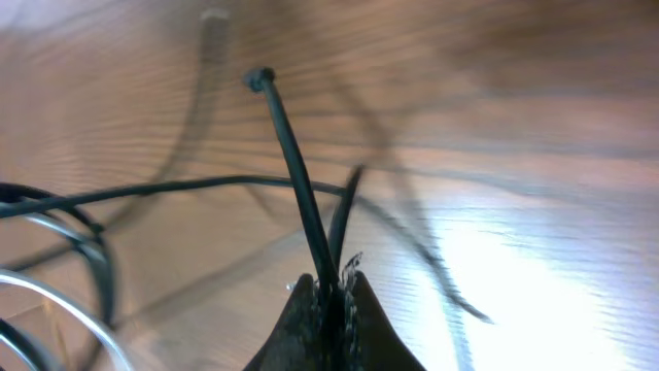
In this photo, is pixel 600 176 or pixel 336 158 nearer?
pixel 600 176

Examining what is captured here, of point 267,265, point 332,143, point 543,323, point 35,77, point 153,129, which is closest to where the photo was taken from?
point 543,323

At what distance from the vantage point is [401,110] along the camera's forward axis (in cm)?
17.7

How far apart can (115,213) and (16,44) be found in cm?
32.1

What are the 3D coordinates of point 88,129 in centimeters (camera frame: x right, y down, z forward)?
(-30.1, -6.9, 41.9)

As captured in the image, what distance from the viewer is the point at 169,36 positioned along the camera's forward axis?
0.914 feet

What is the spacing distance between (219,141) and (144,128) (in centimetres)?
11.8

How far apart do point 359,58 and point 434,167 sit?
7.2 centimetres

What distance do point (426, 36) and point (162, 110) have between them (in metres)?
0.251

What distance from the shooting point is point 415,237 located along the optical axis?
18.9cm

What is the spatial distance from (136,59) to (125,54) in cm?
2.1

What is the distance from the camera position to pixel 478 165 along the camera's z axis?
0.161m

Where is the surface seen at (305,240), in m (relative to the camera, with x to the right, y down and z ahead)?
(-0.015, 0.040, 0.240)

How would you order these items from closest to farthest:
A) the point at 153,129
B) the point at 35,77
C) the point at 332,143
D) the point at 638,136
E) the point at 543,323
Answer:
1. the point at 638,136
2. the point at 543,323
3. the point at 332,143
4. the point at 153,129
5. the point at 35,77

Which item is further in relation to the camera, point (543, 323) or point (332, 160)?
point (332, 160)

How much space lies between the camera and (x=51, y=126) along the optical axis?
19.35 inches

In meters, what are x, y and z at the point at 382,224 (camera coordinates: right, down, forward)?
(0.033, 0.024, 0.200)

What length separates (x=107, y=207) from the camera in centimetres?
43.8

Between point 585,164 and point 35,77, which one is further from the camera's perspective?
point 35,77

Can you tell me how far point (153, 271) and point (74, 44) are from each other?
11.08 inches

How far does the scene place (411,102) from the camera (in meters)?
0.173

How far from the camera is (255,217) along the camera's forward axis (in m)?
0.266

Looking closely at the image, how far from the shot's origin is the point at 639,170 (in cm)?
12.7
